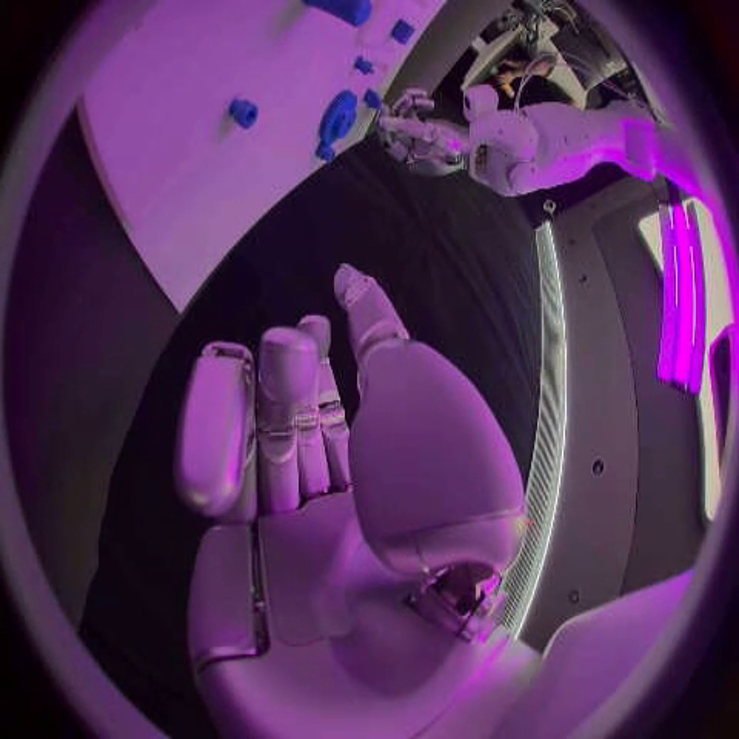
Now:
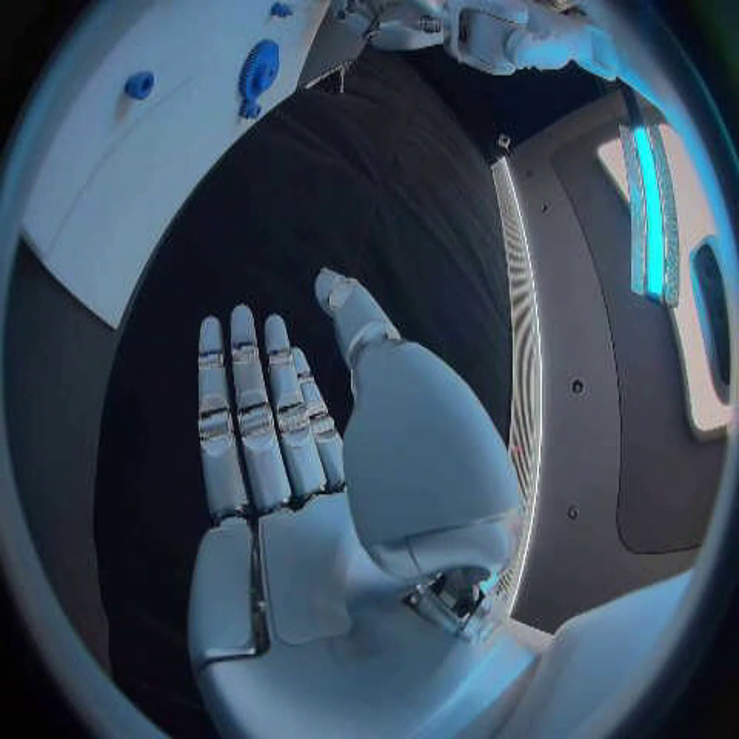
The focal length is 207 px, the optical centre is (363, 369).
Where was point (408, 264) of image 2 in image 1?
[446, 316]
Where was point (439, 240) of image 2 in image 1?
[478, 298]
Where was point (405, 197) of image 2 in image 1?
[451, 251]
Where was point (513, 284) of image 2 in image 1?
[545, 352]
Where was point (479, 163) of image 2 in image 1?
[524, 226]
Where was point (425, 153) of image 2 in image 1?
[473, 210]
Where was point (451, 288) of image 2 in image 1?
[484, 348]
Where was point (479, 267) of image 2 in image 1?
[514, 330]
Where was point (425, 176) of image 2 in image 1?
[471, 233]
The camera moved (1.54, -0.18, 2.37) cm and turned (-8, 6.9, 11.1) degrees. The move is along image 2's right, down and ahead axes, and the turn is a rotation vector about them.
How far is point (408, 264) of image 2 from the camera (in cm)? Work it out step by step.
In image 1: (446, 316)
Lens distortion: too large to triangulate
Depth ≈ 82.9 cm
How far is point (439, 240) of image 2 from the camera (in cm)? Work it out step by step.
In image 1: (478, 298)
Lens distortion: too large to triangulate
Depth ≈ 97.0 cm
